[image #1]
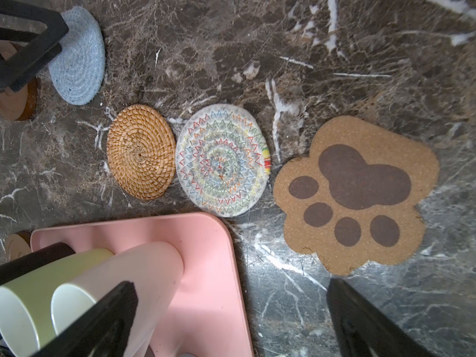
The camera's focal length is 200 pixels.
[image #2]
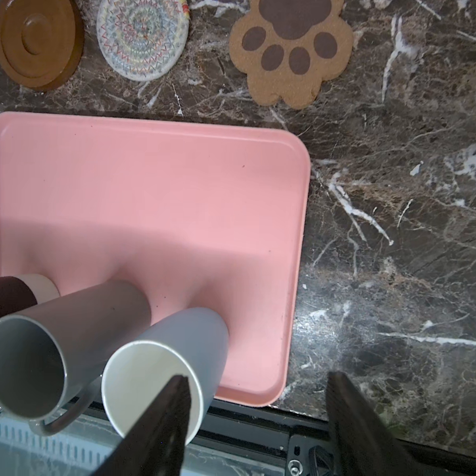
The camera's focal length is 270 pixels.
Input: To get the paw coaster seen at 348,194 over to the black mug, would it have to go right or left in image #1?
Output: Left.
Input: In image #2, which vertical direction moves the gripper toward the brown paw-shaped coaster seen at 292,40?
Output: Up.
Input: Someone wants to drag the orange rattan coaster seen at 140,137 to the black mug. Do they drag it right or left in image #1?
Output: Left.
